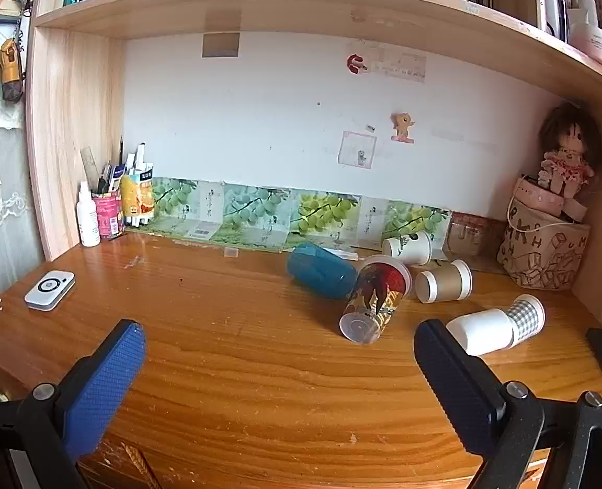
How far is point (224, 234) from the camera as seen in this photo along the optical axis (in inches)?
26.69

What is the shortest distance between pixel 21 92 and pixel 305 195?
0.60 meters

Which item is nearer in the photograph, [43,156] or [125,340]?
[125,340]

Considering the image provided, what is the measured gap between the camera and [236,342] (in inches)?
15.27

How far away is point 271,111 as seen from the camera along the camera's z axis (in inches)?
24.41

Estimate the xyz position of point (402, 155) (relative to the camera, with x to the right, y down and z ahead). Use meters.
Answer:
(0.215, -0.184, 0.635)

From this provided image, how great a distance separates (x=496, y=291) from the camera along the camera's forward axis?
560mm

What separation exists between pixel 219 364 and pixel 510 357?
40.9 centimetres

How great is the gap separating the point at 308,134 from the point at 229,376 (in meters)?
0.49

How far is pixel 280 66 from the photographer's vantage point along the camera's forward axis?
1.905 ft

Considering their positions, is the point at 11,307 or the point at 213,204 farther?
the point at 213,204

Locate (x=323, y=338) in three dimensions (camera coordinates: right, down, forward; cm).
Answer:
(3.1, 12.4, 41.4)

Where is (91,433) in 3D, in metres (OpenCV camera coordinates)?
(-0.056, 0.053, 0.063)

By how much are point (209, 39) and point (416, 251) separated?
0.61 metres

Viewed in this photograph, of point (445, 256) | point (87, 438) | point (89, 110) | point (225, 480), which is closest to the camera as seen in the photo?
point (87, 438)

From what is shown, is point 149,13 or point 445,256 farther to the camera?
point 445,256

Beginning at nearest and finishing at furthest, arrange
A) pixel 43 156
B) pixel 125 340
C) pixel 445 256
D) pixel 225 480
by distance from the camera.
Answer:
pixel 125 340, pixel 225 480, pixel 43 156, pixel 445 256

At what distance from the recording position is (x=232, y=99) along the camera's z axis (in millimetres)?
614

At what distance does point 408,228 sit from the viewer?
69.7 centimetres

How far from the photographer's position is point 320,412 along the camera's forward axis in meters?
0.30

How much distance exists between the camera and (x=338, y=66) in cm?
57.2

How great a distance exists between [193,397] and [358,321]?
215 millimetres

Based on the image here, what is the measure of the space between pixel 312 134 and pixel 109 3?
459 millimetres
